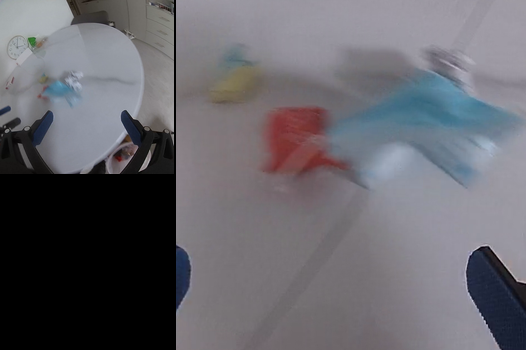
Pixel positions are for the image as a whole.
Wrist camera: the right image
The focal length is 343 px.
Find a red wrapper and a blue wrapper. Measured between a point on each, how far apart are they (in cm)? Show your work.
Red wrapper: pixel (295, 139), depth ≈ 25.1 cm
Blue wrapper: pixel (422, 119), depth ≈ 21.9 cm
Offset across the image ≈ 8.7 cm
Depth offset = 25.1 - 21.9 = 3.2 cm
Distance = √(offset across the image² + depth offset²) = √(8.7² + 3.2²) = 9.3 cm
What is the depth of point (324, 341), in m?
0.208
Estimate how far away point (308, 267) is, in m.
0.231
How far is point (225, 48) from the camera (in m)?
0.321
